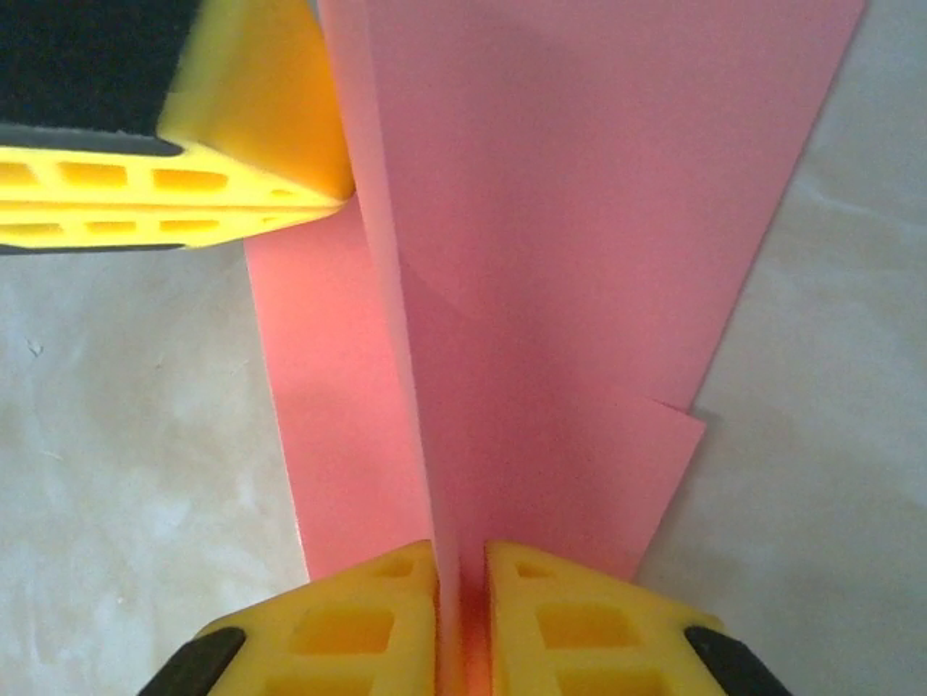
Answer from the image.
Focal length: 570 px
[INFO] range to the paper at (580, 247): 3.9 in
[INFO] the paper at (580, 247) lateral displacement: Right by 0.8 in
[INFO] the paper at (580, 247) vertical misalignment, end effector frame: Up by 1.8 in
